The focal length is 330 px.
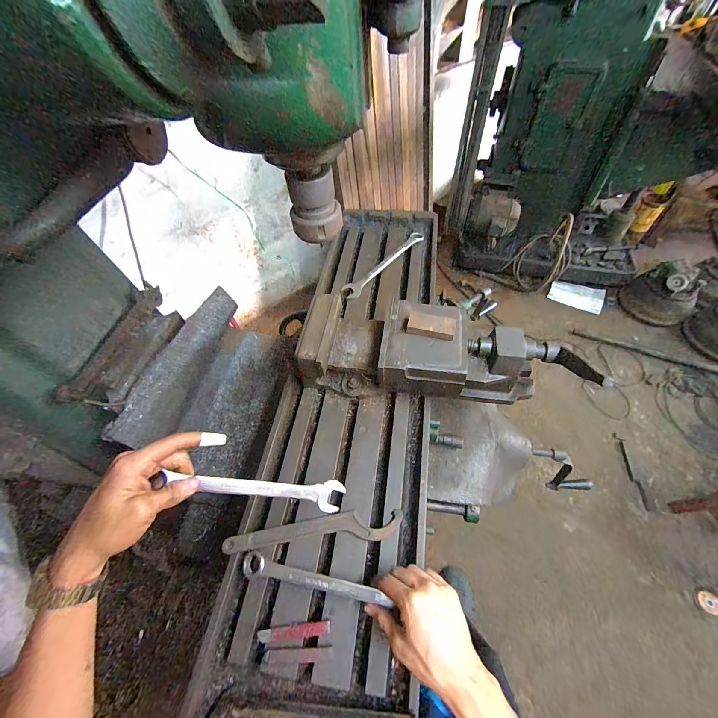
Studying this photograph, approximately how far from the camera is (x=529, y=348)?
0.504 meters

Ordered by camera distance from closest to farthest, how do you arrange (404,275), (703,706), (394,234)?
(404,275) < (394,234) < (703,706)

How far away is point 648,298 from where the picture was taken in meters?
1.763

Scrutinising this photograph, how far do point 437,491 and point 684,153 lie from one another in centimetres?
188.5

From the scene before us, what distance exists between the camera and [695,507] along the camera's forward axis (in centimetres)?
122.1

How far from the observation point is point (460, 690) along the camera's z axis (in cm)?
31.2

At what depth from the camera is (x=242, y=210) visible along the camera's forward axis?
4.998 feet

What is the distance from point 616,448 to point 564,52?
1623 millimetres

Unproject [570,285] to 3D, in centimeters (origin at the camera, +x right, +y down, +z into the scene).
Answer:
(122.5, -42.7, 192.5)

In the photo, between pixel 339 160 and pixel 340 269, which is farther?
pixel 339 160

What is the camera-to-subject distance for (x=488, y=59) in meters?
1.460

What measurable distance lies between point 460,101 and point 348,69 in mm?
2313

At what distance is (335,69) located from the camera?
0.237 meters

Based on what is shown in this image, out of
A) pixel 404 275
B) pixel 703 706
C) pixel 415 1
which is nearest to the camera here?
pixel 415 1

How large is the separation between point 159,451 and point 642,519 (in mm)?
1654

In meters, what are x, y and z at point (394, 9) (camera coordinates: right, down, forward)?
(0.025, -0.246, 0.234)

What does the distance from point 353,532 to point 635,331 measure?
1.972 meters

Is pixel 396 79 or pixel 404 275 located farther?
pixel 396 79

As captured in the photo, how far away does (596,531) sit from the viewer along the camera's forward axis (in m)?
1.264

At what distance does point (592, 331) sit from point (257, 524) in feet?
6.260

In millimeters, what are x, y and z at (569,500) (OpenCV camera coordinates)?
(832, 559, 1312)

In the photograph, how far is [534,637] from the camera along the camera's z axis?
1.122 m

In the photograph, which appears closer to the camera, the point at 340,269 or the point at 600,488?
the point at 340,269
